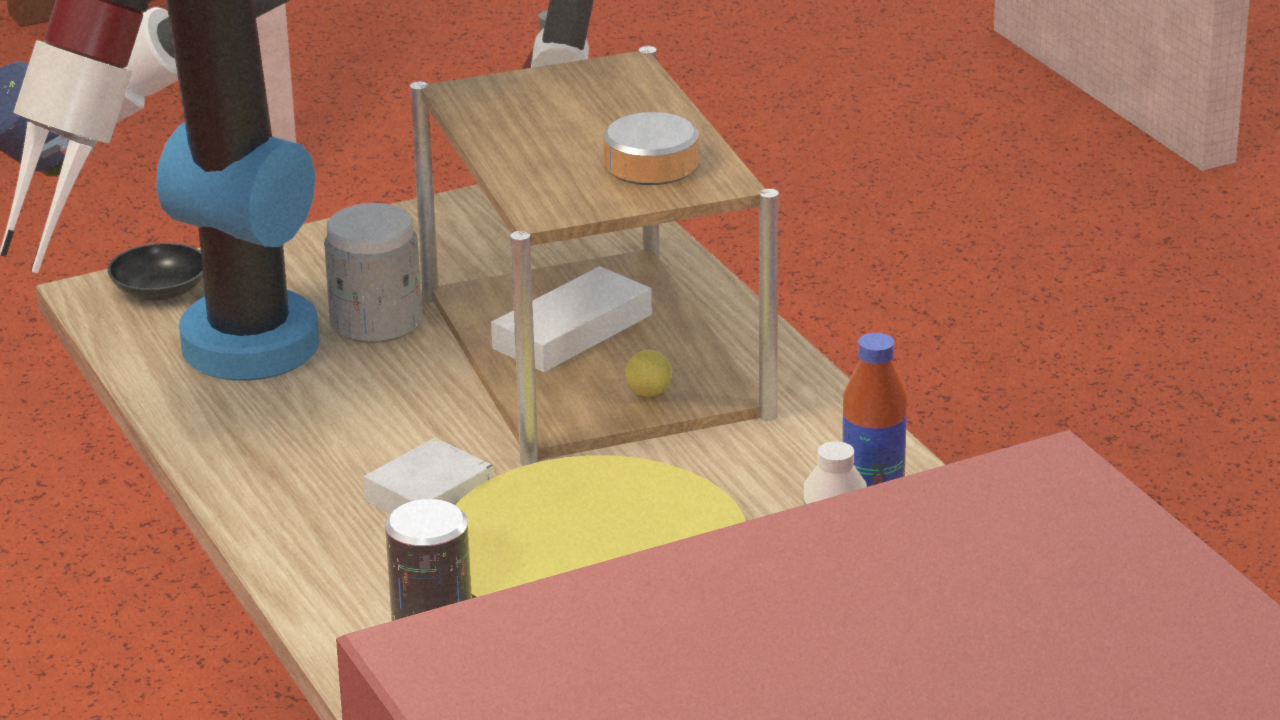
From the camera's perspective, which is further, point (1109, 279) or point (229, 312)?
point (1109, 279)

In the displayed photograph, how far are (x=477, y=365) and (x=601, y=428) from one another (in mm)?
167

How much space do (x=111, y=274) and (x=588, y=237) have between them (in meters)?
0.479

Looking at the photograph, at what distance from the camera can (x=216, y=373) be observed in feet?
9.846

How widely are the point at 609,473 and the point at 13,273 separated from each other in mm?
1933

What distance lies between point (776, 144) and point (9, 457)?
1345 mm

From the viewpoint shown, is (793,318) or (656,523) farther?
(793,318)

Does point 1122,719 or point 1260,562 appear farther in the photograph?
point 1260,562

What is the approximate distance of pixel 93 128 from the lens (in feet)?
8.845

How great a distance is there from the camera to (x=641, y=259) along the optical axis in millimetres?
3176

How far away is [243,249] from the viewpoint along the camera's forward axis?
2963mm

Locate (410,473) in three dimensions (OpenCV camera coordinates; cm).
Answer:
(-20.1, 9.9, 280.3)

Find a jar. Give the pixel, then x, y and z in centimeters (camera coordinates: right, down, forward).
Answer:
(373,273), at (-25.1, -8.1, 301.8)

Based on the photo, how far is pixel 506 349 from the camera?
118.43 inches

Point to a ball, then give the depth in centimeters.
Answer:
(648, 373), 291.4 centimeters

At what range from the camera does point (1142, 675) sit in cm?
173.0

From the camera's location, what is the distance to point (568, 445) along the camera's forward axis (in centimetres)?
287.3

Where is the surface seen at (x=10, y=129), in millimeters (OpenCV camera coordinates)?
(-625, -229, 3183)

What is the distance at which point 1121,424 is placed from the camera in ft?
13.544
